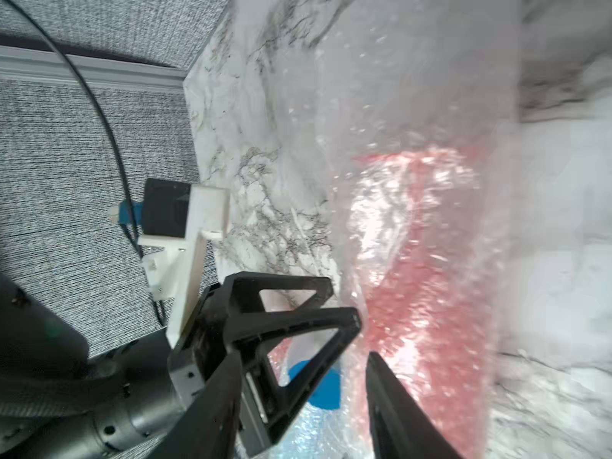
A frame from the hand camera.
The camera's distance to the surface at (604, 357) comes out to 0.136 m.
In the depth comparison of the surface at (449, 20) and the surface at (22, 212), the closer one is the surface at (449, 20).
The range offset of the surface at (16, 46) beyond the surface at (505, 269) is 0.260 m.
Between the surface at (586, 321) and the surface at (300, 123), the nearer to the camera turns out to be the surface at (586, 321).
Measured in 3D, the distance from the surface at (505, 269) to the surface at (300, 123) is 0.230 m.
